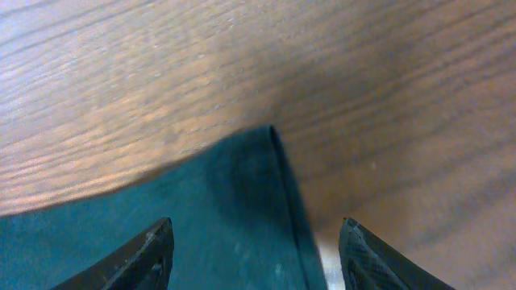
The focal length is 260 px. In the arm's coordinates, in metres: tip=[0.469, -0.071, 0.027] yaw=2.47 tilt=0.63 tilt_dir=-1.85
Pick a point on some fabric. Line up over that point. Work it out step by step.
Fabric: pixel (226, 196)
Where the gripper would land: (274, 225)
Gap right in the picture ≈ -0.024 m
Gap up in the picture ≈ 0.013 m
Picture right, in the arm's axes = (cos(yaw), sin(yaw)) = (cos(2.47), sin(2.47)) = (-0.783, 0.622)
Picture up, in the arm's axes = (-sin(yaw), cos(yaw)) = (-0.622, -0.783)
Move = gap right × picture right + gap up × picture up = -0.024 × (-0.783, 0.622) + 0.013 × (-0.622, -0.783) = (0.011, -0.025) m
New position = tip + move = (0.469, -0.071) + (0.011, -0.025) = (0.480, -0.096) m
Distance to move = √(0.011² + (-0.025)²) = 0.027 m
Lined up before moving (within 0.02 m)? 0.027 ≥ 0.02, so no
